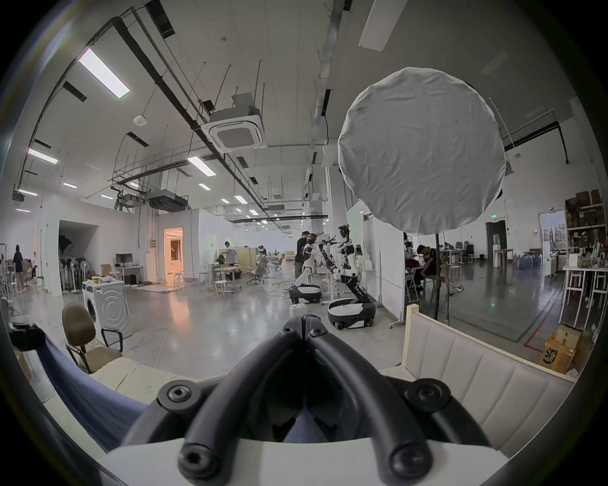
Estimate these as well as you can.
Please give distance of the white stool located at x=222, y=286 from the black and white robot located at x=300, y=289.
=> around 2.652 m
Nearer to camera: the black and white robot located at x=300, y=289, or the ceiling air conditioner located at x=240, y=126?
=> the ceiling air conditioner
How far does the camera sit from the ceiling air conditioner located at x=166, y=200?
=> around 5.395 m
